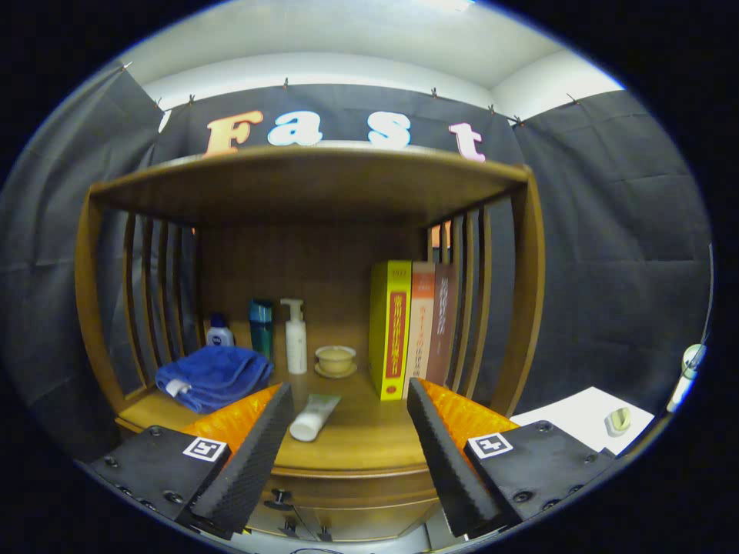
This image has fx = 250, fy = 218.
**If I'm looking through this camera, how far away is the spot at pixel [348, 203]? Reply in plain English.**
Approximately 358 mm.

**Which is closest to the camera between the spot at pixel [395, 203] and the spot at pixel [190, 127]? Reply in plain English.**
Should be the spot at pixel [395, 203].

**If you measured straight from the spot at pixel [300, 371] to the spot at pixel [402, 378] with a ruler, what would you get? Reply in plain English.**
232 mm or so.

**What distance is there between the spot at pixel [190, 127] and the spot at pixel [226, 356]? Reply in plain English.**
Roughly 1203 mm.

**What's the camera's distance to the spot at pixel [402, 378]? Reply in plain English.**
Looks like 388 mm.

